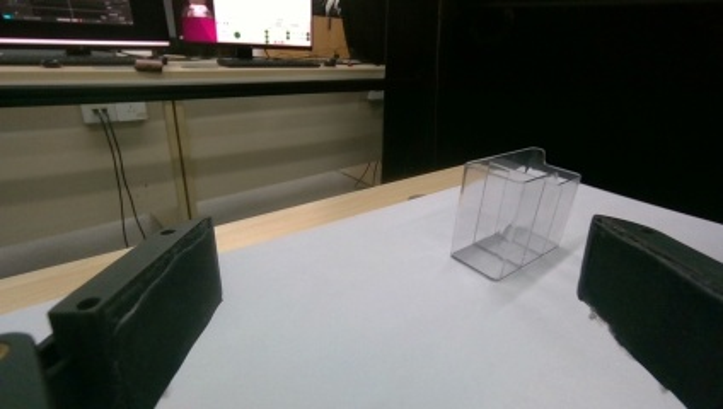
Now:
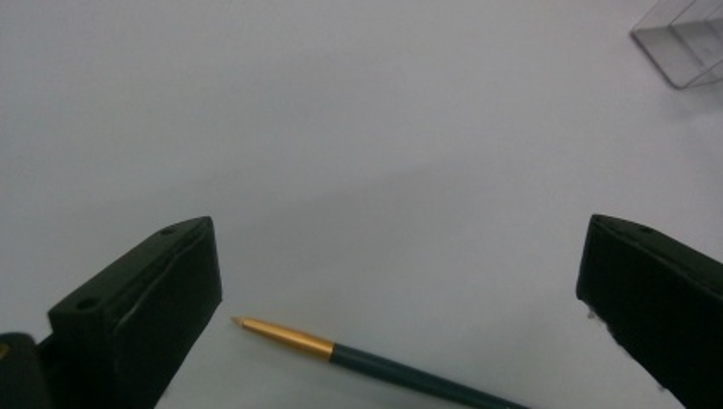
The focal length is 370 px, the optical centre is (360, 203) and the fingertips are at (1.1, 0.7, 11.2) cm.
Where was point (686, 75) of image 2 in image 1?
[497, 269]
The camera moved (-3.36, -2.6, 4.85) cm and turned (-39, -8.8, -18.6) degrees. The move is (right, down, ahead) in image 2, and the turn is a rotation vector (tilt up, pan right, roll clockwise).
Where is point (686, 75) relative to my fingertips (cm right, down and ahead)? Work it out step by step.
In image 1: (497, 269)
Lens distortion: small
With the camera's turn undone = (497, 269) rotated by (39, 8.8, 18.6) degrees = (593, 61)
Parallax in x = 593 - 686 = -93 px
Pixels from centre = 593 - 360 = 233 px
Depth = (focal length × move right - pixels from centre × move ahead) / parallax = (370 × (-3.36) - 233 × 4.85) / (-93) = (-1243.2 - 1130.05) / (-93) = -2373.25 / (-93) = 25.5 cm
Right of the camera ≈ 22.7 cm
Down from the camera ≈ -8.9 cm
Offset = (right, down, depth) - fingertips = (22.7, -8.9, 25.5) - (1.1, 0.7, 11.2) = (21.6, -9.6, 14.3) cm
Would closing now pinch that exact spot? no
